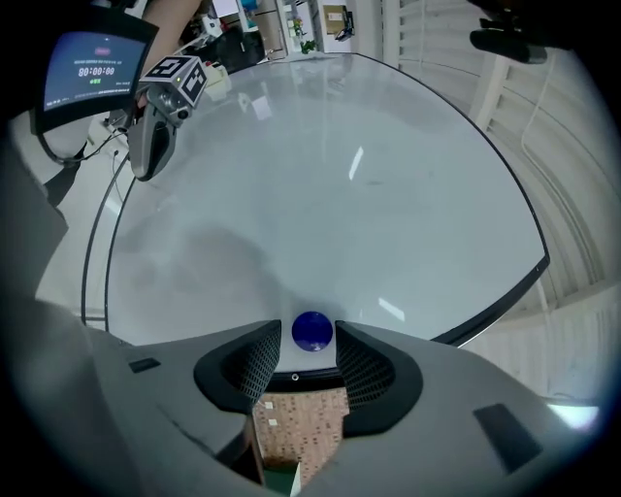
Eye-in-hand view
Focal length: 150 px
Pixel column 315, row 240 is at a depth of 0.124 m.
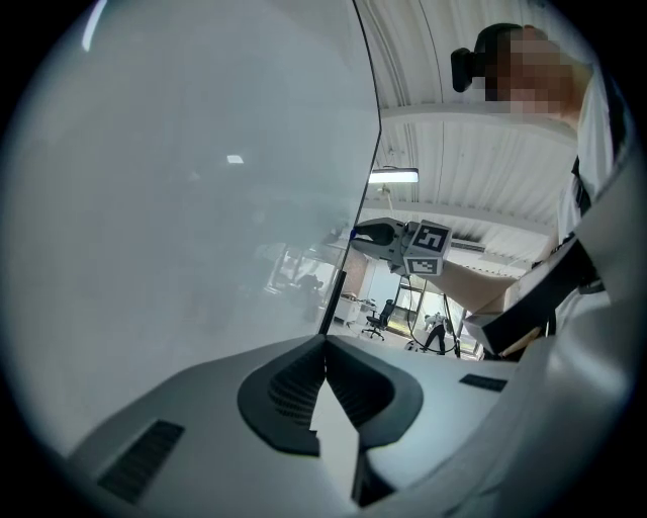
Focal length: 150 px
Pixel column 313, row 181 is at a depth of 0.197 m.
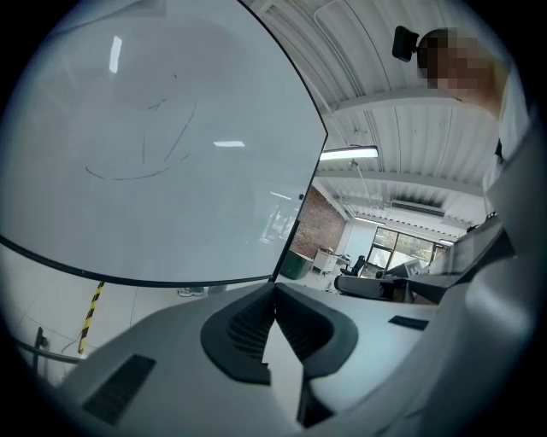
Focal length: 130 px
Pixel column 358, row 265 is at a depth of 3.995 m.
